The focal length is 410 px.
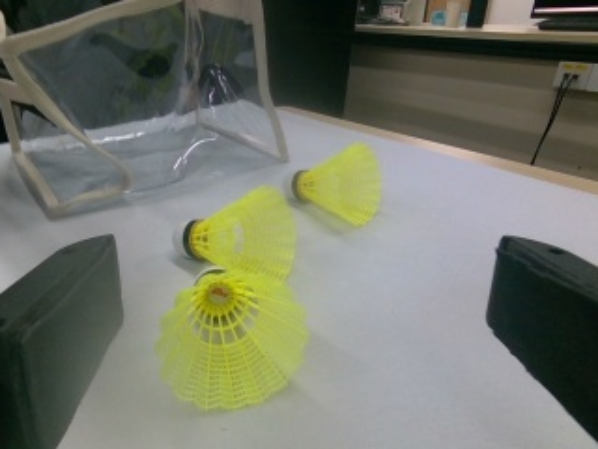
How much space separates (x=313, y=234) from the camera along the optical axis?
314 mm

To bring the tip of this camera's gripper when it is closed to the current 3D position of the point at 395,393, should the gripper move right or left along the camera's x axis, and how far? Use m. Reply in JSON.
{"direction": "right", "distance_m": 0.044}

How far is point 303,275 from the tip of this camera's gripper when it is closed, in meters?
0.156

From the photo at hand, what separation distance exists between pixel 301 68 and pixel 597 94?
92.8 centimetres

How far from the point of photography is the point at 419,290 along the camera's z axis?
25.7 cm

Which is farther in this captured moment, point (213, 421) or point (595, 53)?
point (595, 53)

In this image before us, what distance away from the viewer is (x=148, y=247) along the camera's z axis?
289 millimetres

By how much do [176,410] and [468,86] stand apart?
168.0 cm

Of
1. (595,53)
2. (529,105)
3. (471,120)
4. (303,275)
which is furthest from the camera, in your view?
(471,120)

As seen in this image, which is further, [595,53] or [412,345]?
[595,53]

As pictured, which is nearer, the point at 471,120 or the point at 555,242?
the point at 555,242

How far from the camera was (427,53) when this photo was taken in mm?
1645

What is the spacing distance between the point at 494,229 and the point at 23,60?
0.360m

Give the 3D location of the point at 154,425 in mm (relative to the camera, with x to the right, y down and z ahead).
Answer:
(-62, 85, 167)

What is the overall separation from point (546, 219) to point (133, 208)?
0.346 m

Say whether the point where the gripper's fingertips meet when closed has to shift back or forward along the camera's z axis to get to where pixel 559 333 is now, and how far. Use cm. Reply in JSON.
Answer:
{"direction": "back", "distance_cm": 3.5}

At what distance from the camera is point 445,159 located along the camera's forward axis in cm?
46.8

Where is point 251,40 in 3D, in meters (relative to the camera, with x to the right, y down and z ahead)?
(-0.043, -0.165, 0.361)

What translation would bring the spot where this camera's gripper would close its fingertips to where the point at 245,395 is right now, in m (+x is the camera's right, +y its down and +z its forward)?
(-0.024, 0.069, 0.068)

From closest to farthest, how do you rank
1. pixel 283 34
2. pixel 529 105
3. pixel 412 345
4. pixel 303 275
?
pixel 412 345, pixel 303 275, pixel 283 34, pixel 529 105

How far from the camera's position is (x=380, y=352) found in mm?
211

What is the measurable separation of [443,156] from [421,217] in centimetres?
16.8

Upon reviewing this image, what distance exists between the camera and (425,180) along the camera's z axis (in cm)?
41.5

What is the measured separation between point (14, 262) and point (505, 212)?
1.265 feet

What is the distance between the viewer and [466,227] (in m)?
0.332

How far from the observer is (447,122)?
1679 millimetres

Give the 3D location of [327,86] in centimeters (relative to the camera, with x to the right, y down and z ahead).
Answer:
(10.0, -48.8, 145.1)
